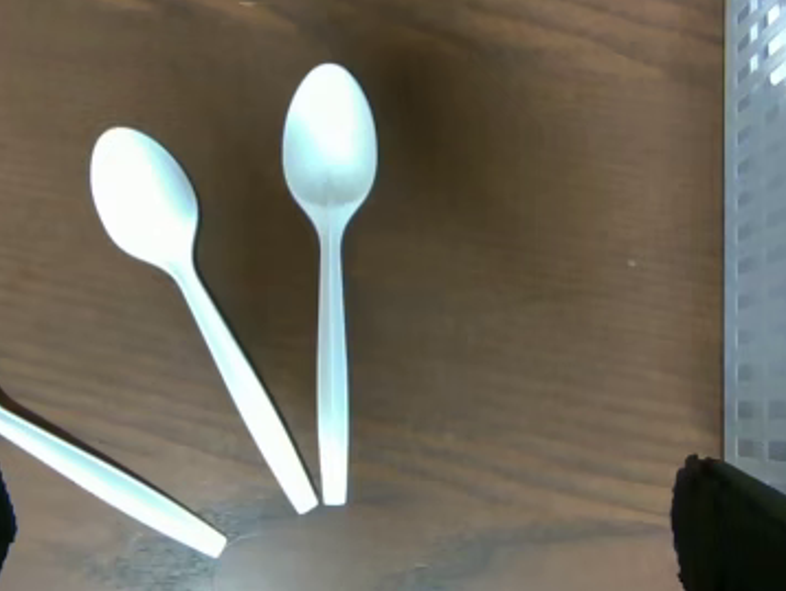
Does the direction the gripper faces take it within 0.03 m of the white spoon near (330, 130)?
yes
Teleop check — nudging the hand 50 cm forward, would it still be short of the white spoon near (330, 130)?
no
